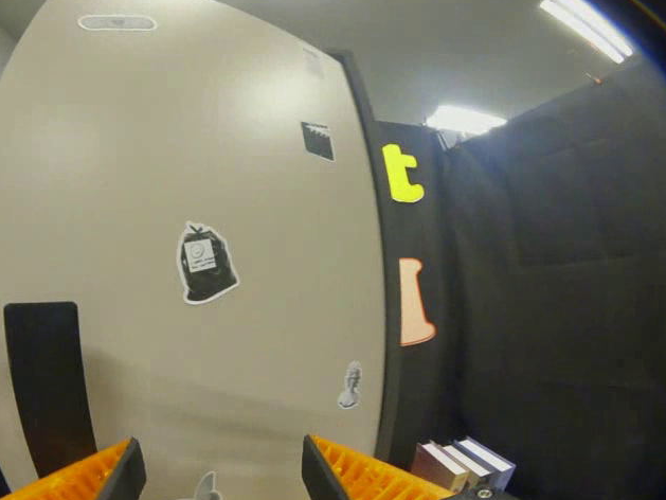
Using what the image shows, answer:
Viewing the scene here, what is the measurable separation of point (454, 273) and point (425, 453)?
74.8cm

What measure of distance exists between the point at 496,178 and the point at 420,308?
0.580 m

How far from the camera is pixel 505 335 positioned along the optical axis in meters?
0.971

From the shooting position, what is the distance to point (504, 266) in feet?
3.380

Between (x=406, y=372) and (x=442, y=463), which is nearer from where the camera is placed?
(x=442, y=463)

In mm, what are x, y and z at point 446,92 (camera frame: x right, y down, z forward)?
(1193, -1699, 2861)

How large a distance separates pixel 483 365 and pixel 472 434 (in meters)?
0.264

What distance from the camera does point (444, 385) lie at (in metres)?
1.046

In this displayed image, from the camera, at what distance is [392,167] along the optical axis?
1.252m

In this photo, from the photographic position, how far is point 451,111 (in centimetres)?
315.5

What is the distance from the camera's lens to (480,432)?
91.9 cm

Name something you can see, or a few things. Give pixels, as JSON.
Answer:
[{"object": "dark bag-shaped sticker", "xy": [205, 264]}, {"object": "tall black handle", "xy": [49, 387]}]

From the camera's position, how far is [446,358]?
107.3 cm

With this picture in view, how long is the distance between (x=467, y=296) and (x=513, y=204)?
38.1 centimetres

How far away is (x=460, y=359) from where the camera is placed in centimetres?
107.9

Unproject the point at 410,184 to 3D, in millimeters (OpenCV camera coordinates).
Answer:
(294, -274, 1244)
